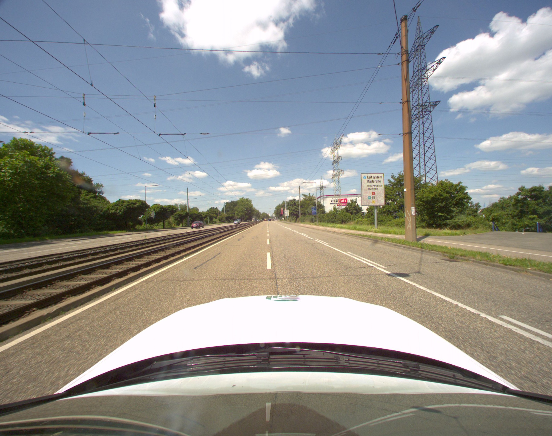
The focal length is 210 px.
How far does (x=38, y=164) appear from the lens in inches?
838

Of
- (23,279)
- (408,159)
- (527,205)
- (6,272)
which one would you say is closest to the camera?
(23,279)

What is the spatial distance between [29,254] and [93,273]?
9.08 meters

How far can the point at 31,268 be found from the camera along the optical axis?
789 cm

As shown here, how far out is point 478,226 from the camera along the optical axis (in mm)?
19324

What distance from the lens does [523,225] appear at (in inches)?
1075

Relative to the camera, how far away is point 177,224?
6429 cm

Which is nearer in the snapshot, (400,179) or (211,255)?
(211,255)

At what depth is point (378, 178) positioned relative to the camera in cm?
2061

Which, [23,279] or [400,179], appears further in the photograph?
[400,179]

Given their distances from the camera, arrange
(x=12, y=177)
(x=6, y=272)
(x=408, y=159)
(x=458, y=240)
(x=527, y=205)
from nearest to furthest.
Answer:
(x=6, y=272) → (x=408, y=159) → (x=458, y=240) → (x=12, y=177) → (x=527, y=205)

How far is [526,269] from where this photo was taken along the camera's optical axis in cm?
532

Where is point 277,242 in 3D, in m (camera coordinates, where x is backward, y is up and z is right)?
(-13.27, -1.63, -0.17)

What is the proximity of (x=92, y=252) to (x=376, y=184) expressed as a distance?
2256 cm

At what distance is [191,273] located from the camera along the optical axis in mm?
6044

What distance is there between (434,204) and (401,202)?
34.0ft

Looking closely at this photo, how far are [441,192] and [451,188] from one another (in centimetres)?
109

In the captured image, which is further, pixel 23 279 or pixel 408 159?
pixel 408 159

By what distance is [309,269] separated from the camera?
620cm

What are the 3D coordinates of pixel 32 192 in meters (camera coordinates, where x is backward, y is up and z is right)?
(-21.60, 2.50, -25.88)

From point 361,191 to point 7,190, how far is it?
36.2 m

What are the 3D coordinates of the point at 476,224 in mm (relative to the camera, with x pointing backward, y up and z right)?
(-19427, -754, 18475)

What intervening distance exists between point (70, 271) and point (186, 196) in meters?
58.1
